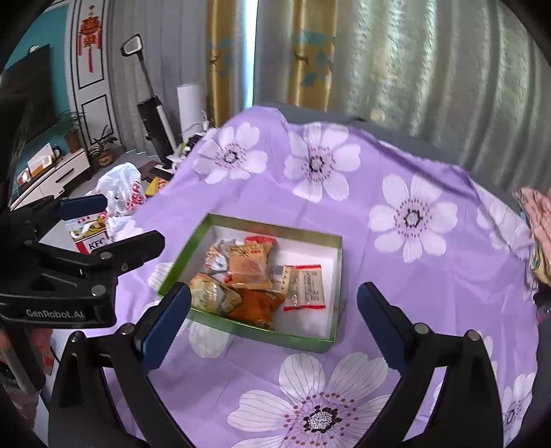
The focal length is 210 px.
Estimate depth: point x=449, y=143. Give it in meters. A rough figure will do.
The depth is 0.64 meters.
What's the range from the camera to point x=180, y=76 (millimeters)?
Somewhere near 1026 millimeters.
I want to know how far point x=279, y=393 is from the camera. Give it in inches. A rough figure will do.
9 inches, roughly.
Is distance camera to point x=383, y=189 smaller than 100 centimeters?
yes
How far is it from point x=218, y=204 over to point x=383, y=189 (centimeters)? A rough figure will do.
Just about 43 centimeters.
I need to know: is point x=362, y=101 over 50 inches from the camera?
no
